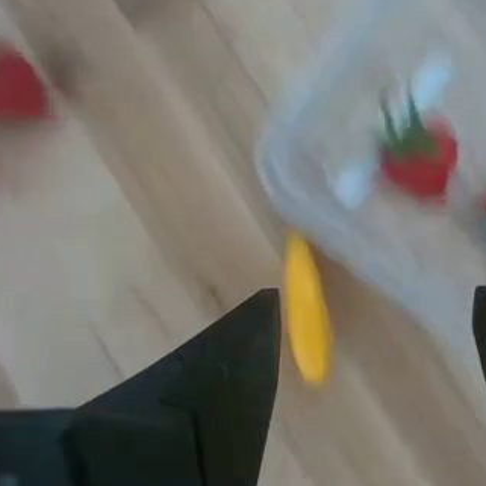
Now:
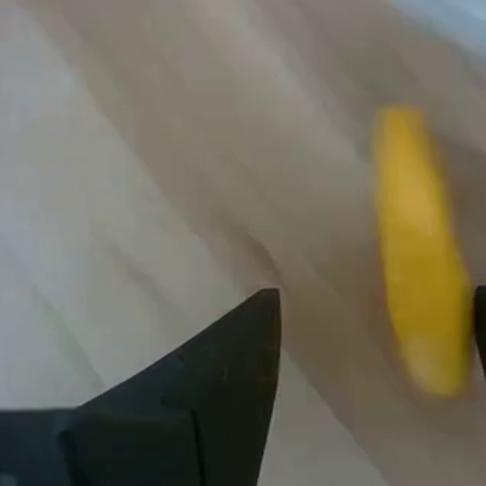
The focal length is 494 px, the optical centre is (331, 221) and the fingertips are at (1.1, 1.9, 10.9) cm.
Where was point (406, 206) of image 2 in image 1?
[302, 288]
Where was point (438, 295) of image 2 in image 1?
[315, 330]
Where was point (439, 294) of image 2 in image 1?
[316, 329]
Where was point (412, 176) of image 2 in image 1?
[305, 273]
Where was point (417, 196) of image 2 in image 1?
[306, 283]
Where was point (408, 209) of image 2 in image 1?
[302, 290]
